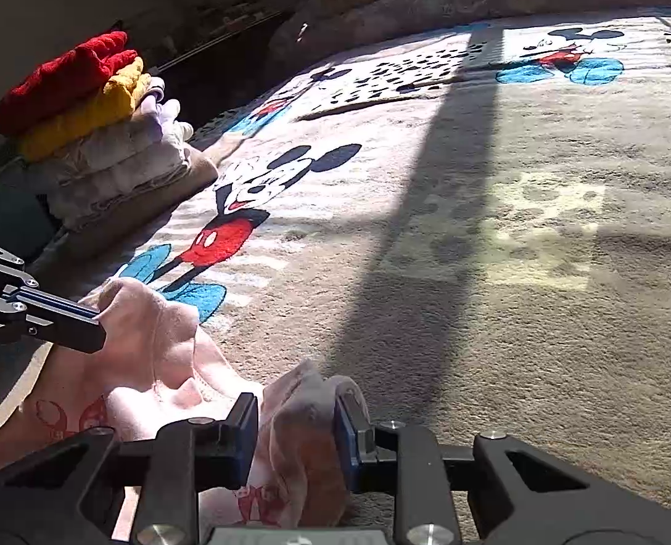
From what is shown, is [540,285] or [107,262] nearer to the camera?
[540,285]

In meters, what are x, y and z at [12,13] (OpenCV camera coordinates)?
(-1.356, -1.158, 1.382)

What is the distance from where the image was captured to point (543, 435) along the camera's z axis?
0.563 feet

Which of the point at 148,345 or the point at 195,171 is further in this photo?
the point at 195,171

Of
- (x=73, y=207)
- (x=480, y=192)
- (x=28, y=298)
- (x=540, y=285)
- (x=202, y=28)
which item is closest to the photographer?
(x=28, y=298)

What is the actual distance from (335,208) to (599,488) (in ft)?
1.19

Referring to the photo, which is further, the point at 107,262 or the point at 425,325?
the point at 107,262

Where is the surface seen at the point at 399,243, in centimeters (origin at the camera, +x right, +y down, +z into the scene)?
(4.5, -2.1, 32.6)

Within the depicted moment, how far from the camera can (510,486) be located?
0.07 metres

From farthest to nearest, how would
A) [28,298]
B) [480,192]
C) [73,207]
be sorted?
1. [73,207]
2. [480,192]
3. [28,298]

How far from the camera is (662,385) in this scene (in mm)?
161

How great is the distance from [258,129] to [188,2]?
174.5 centimetres

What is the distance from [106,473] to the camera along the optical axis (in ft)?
0.24

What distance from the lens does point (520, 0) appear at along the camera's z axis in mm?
931

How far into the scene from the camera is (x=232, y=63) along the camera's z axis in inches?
65.87

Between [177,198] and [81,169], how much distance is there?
0.15 m

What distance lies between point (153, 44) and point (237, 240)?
1.93 meters

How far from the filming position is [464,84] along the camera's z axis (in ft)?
1.95

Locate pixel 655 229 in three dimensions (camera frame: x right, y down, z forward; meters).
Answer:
(0.202, -0.029, 0.237)

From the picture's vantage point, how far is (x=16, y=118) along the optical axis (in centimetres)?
49.8

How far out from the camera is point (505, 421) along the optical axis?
0.607ft

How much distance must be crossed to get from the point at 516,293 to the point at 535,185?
12.3 centimetres

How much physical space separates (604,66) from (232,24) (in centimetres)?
155.5
